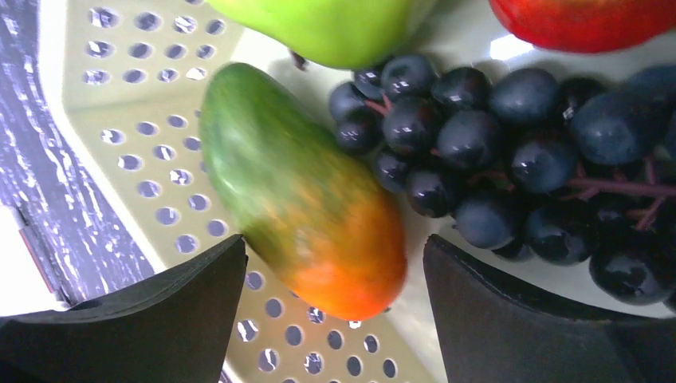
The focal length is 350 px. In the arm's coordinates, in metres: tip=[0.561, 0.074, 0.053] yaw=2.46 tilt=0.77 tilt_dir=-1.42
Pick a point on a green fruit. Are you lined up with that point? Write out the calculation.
Green fruit: pixel (313, 211)
Where the gripper would land, going straight down: (334, 239)
Error right in the image ~ 0.004 m
Error up in the image ~ 0.022 m
Image right, in the arm's axes = (cos(yaw), sin(yaw)) = (cos(2.46), sin(2.46)) = (-0.777, 0.630)
Image up, in the arm's axes = (-sin(yaw), cos(yaw)) = (-0.630, -0.777)
Move = error right * image right + error up * image up = 0.004 * (-0.777, 0.630) + 0.022 * (-0.630, -0.777) = (-0.017, -0.015) m
New position = tip + move = (0.561, 0.074) + (-0.017, -0.015) = (0.544, 0.059) m
Distance to move = sqrt((-0.017)**2 + (-0.015)**2) = 0.023 m
Lined up (within 0.02 m)? 0.023 >= 0.02, so no
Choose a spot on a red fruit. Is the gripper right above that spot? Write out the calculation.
Red fruit: pixel (569, 25)
Where the gripper would land, going straight down: (334, 239)
Error right in the image ~ 0.070 m
Error up in the image ~ 0.080 m
Image right, in the arm's axes = (cos(yaw), sin(yaw)) = (cos(2.46), sin(2.46)) = (-0.777, 0.630)
Image up, in the arm's axes = (-sin(yaw), cos(yaw)) = (-0.630, -0.777)
Move = error right * image right + error up * image up = 0.070 * (-0.777, 0.630) + 0.080 * (-0.630, -0.777) = (-0.105, -0.018) m
New position = tip + move = (0.561, 0.074) + (-0.105, -0.018) = (0.456, 0.056) m
Distance to move = sqrt((-0.105)**2 + (-0.018)**2) = 0.107 m
Lined up (within 0.02 m)? 0.107 >= 0.02, so no
